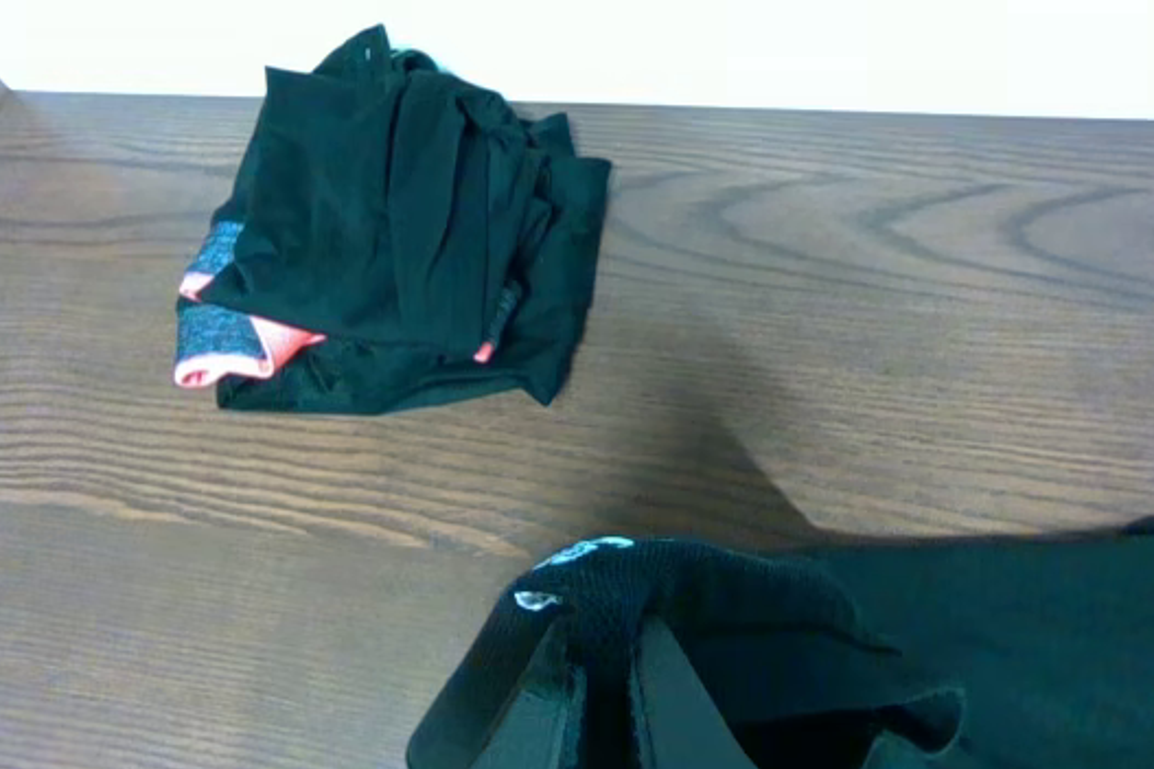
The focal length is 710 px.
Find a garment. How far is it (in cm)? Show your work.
Position in the image: (414, 209)
Edge pixels: (224, 205), (594, 260)
Span in pixels = sqrt((594 - 224)**2 + (260 - 205)**2) = 374 px
Physical span ~ 22.5 cm
Depth = focal length * physical span / span in pixels = 710 * 22.5 / 374 = 42.7 cm
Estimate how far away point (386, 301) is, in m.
0.380
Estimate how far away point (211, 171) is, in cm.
55.7
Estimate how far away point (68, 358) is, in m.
0.499
